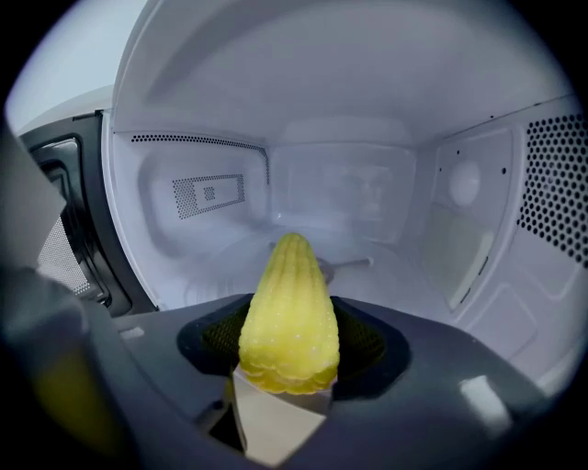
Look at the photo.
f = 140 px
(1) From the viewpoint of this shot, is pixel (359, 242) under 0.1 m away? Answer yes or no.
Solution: no
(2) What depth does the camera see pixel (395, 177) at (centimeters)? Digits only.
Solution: 19.5
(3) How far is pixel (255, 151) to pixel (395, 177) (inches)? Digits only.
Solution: 10.4
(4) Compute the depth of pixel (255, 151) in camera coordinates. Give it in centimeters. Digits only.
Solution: 25.2
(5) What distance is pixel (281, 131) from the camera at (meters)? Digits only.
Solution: 0.197
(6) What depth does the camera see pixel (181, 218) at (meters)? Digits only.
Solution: 0.165
